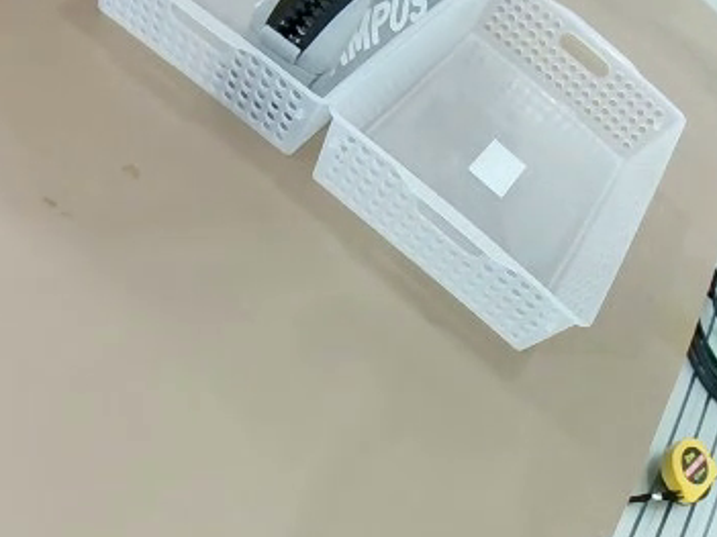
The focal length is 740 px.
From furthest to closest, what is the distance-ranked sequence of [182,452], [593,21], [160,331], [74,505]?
[593,21] → [160,331] → [182,452] → [74,505]

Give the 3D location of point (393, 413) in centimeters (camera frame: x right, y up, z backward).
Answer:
(2.2, -9.0, -45.2)

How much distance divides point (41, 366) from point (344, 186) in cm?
22.9

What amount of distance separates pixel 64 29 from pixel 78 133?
0.327ft

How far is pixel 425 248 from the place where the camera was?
492 millimetres

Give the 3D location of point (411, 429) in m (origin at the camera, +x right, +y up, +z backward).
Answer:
(0.034, -0.100, -0.452)

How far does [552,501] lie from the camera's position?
1.530 ft

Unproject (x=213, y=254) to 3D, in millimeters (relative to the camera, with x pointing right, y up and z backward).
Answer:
(-91, 10, -458)

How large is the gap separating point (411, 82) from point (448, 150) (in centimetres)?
6.3

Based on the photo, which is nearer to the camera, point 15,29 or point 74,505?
point 74,505

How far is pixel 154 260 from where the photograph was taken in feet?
1.45

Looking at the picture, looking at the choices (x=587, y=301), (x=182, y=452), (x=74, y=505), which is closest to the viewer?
(x=74, y=505)

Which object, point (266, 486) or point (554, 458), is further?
point (554, 458)

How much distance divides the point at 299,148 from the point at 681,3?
66.0 centimetres

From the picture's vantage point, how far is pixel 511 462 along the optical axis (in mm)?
468

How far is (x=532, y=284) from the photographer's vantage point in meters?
0.45

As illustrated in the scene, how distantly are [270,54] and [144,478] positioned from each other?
283 millimetres

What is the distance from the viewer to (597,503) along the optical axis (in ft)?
1.57

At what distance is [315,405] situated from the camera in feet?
1.43

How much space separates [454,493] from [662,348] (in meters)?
0.24

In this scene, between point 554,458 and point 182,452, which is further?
point 554,458

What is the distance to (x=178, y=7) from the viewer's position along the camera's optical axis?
1.486 feet

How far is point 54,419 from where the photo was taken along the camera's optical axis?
0.37m
